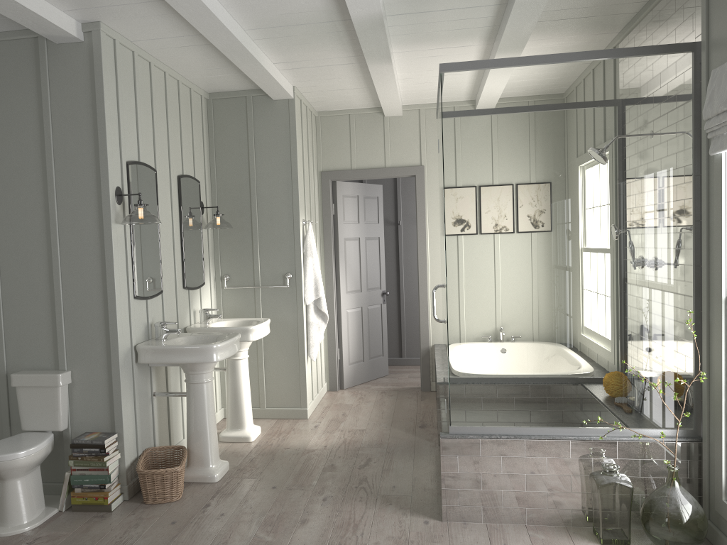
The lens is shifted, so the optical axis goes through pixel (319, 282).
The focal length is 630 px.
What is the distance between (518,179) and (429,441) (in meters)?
2.24

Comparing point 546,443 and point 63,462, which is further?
point 63,462

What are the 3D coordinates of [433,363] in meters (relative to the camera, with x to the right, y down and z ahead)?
(1.11, 0.80, 6.14)

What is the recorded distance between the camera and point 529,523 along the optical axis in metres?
3.21

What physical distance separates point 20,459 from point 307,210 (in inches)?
121

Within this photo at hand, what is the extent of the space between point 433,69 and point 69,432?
363cm

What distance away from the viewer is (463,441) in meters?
3.24

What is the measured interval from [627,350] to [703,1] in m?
1.66

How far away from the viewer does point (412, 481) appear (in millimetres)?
3853

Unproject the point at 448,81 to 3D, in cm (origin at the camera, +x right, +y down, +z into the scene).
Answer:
(65, -102, 318)

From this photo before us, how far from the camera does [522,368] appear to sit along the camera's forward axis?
3.20m

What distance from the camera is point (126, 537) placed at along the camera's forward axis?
324 cm

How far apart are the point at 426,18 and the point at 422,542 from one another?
2900 mm

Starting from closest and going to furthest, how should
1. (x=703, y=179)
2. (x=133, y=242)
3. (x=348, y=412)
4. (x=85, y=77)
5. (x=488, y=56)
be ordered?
(x=703, y=179), (x=85, y=77), (x=133, y=242), (x=488, y=56), (x=348, y=412)

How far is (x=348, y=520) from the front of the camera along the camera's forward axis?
3340mm

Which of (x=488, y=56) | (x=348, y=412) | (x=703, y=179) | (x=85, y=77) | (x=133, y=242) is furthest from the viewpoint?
(x=348, y=412)

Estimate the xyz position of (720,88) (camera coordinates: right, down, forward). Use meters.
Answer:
(1.70, -0.82, 2.66)

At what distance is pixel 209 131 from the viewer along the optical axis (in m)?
5.31

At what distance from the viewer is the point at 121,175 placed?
3.77m

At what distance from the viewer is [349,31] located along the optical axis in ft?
12.7

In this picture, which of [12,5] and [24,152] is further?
[24,152]

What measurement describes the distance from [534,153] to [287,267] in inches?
102
